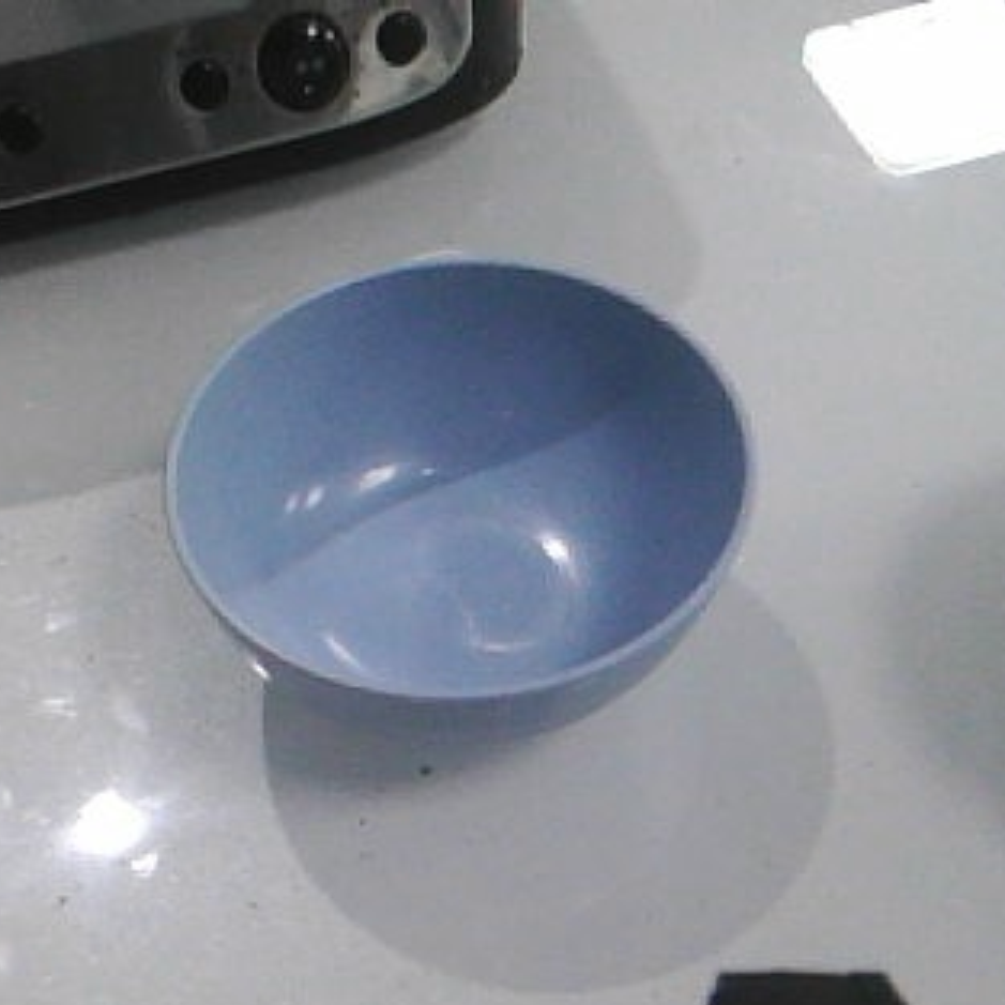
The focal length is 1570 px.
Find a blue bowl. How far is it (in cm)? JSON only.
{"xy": [454, 483], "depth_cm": 42.1}
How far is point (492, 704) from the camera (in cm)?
32.7
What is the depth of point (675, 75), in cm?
52.1
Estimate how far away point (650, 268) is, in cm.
47.1
